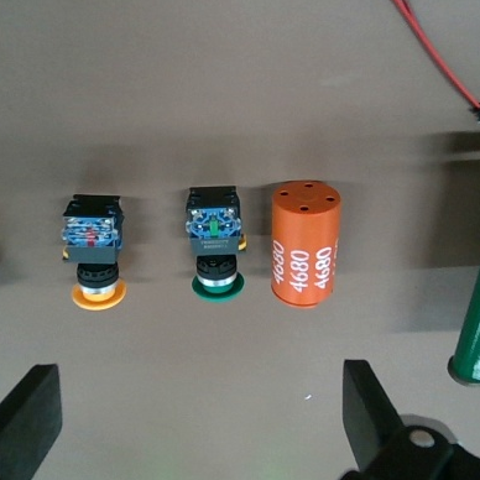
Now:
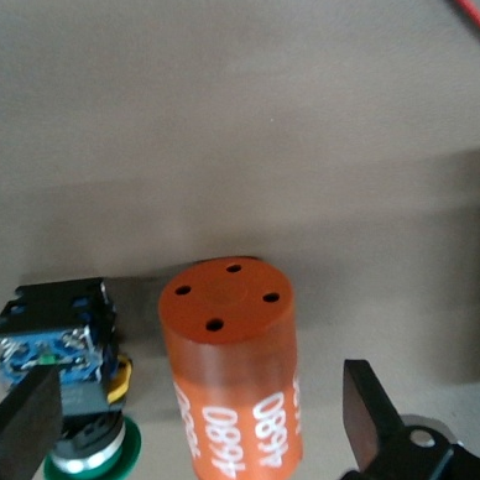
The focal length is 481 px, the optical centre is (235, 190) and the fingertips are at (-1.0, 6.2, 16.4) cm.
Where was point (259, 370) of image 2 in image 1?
[323, 232]
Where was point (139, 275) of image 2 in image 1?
[254, 187]
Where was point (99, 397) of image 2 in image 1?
[236, 246]
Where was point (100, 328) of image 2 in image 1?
[238, 210]
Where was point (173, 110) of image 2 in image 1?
[290, 102]
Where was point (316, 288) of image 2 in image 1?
[349, 202]
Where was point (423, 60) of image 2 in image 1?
[417, 86]
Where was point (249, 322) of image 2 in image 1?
[321, 208]
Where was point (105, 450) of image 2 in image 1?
[228, 278]
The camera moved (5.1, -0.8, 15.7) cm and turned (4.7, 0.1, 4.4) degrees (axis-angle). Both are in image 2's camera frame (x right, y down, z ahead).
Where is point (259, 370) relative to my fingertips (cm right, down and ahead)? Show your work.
In image 1: (323, 232)
Lens distortion: small
With the camera's turn undone = (323, 232) rotated by (-4.7, -0.1, -4.4) degrees = (328, 265)
Disparity in y = 265 - 370 = -105 px
Pixels from centre = 265 - 190 = 75 px
Depth = (focal length * move down - pixels from centre * move ahead) / disparity = (481 * (-0.8) - 75 * 15.7) / (-105) = (-384.8 - 1177.5) / (-105) = -1562.3 / (-105) = 14.9 cm
Right of the camera = (x - centre x) * depth / focal length = (259 - 235) * 14.9 / 481 = 0.7 cm
Down from the camera = (y - centre y) * depth / focal length = (370 - 190) * 14.9 / 481 = 5.6 cm
From the fingertips = (right, down, depth) - fingertips = (0.7, 5.6, 14.9) - (-1.0, 6.2, 16.4) = (1.7, -0.6, -1.5) cm
If I closed now, would that point be between the fingertips? yes
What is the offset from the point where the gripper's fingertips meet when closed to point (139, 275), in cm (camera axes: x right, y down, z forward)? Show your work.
In image 1: (254, 187)
Lens distortion: small
With the camera's turn undone = (254, 187) rotated by (-4.7, -0.1, -4.4) degrees = (254, 225)
Disparity in x = 254 - 139 = 115 px
Pixels from centre = 254 - 235 = 19 px
Depth = (focal length * move right - pixels from centre * move ahead) / disparity = (481 * 5.1 - 19 * 15.7) / 115 = (2453.1 - 298.3) / 115 = 2154.8 / 115 = 18.7 cm
Right of the camera = (x - centre x) * depth / focal length = (139 - 235) * 18.7 / 481 = -3.7 cm
Down from the camera = (y - centre y) * depth / focal length = (275 - 190) * 18.7 / 481 = 3.3 cm
From the fingertips = (right, down, depth) - fingertips = (-3.7, 3.3, 18.7) - (-1.0, 6.2, 16.4) = (-2.7, -2.9, 2.3) cm
If I closed now, would that point be between the fingertips? no
